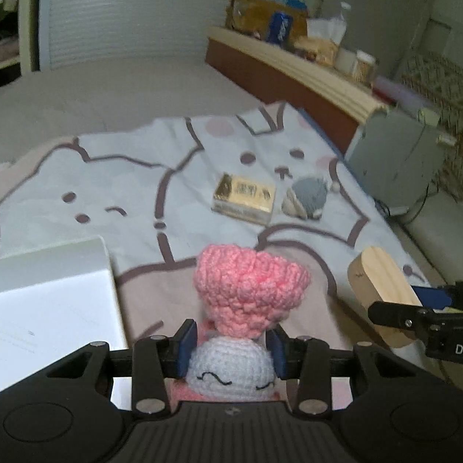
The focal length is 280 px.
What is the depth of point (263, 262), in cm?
14.6
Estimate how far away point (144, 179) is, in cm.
34.6
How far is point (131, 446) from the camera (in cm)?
4.5
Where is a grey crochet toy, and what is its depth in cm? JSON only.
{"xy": [306, 197], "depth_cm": 33.0}
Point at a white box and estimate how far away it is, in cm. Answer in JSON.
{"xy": [25, 306], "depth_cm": 21.7}
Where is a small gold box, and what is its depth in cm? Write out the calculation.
Pixel: (244, 197)
Opposite edges: (215, 191), (273, 207)
Apparent span = sqrt((273 - 215)^2 + (207 - 191)^2) = 60 px
Physical span ≈ 7.1 cm
Depth = focal length * physical span / apparent span = 280 * 7.1 / 60 = 33.1 cm
